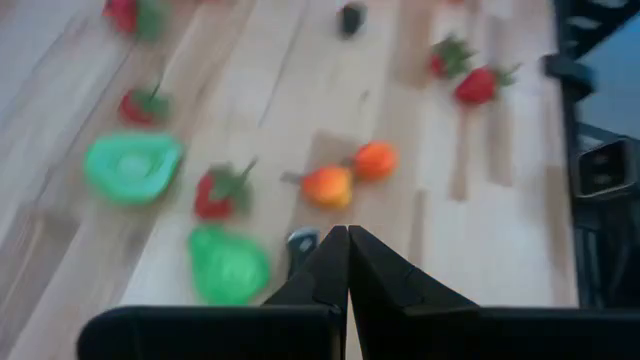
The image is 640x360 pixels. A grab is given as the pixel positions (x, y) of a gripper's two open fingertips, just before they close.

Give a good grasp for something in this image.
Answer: [[289, 174], [358, 212]]

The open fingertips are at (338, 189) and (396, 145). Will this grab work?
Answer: No

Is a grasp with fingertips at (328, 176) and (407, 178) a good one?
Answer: No

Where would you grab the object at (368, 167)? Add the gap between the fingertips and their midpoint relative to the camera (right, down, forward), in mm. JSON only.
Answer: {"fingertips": [[328, 160], [407, 172]], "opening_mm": 65, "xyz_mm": [37, -13, 256]}

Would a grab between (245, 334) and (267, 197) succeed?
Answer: No

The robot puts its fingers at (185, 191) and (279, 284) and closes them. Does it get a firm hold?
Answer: No

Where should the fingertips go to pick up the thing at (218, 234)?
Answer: [[221, 308], [239, 175]]

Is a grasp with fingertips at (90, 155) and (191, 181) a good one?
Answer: Yes

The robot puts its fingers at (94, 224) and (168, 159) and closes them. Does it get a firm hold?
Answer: No

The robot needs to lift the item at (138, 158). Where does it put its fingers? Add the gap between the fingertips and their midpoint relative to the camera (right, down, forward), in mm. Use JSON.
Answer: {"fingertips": [[116, 229], [163, 119]], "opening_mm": 85, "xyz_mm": [-124, -9, 221]}

